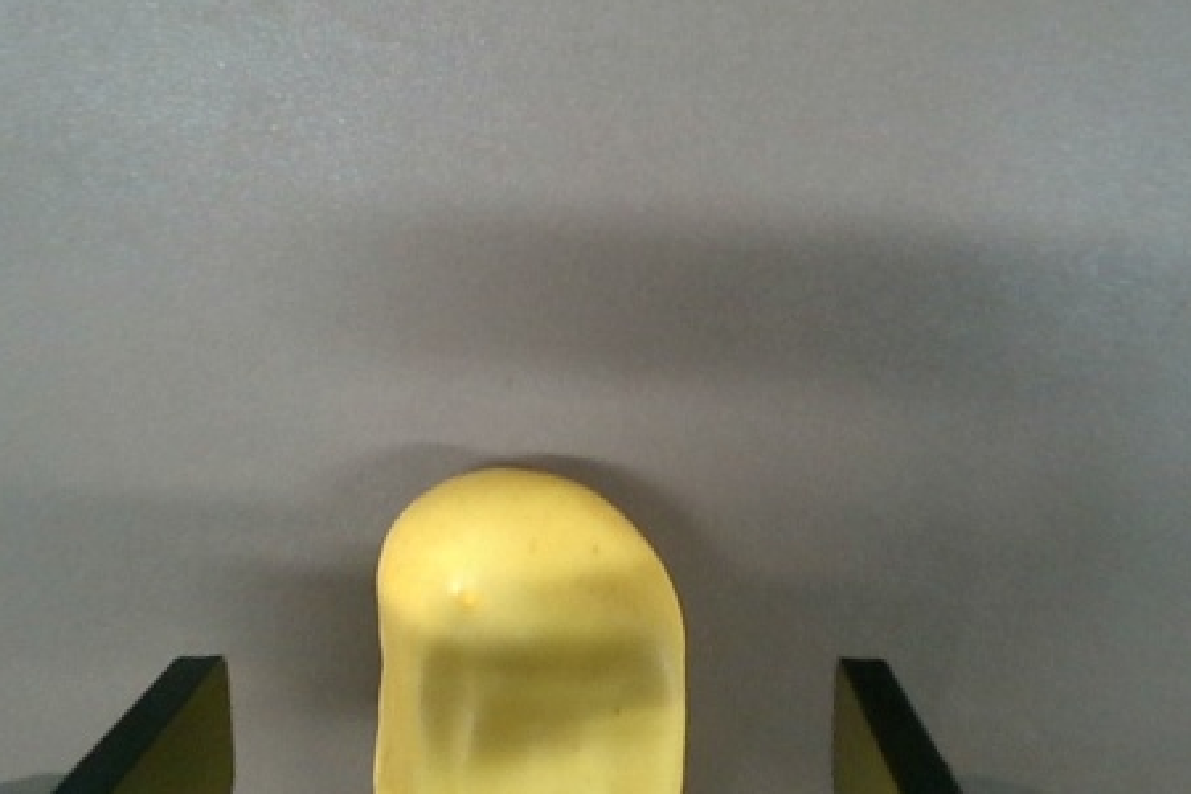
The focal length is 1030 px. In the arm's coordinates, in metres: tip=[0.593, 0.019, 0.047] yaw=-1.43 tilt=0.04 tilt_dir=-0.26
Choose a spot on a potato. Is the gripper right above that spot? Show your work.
Potato: at (530, 715)
Where the gripper would land: (533, 727)
Error right in the picture: about 0.001 m
Error up in the picture: about 0.007 m
Picture right, in the arm's axes = (cos(yaw), sin(yaw)) = (cos(-1.43), sin(-1.43)) = (0.140, -0.990)
Picture up, in the arm's axes = (-sin(yaw), cos(yaw)) = (0.990, 0.140)
Move = error right * picture right + error up * picture up = 0.001 * (0.140, -0.990) + 0.007 * (0.990, 0.140) = (0.007, 0.000) m
Goal = tip + move = (0.593, 0.019) + (0.007, 0.000) = (0.600, 0.019) m
Distance to move = sqrt(0.007^2 + 0.000^2) = 0.007 m
Lined up (within 0.02 m)? 0.007 < 0.02, so yes
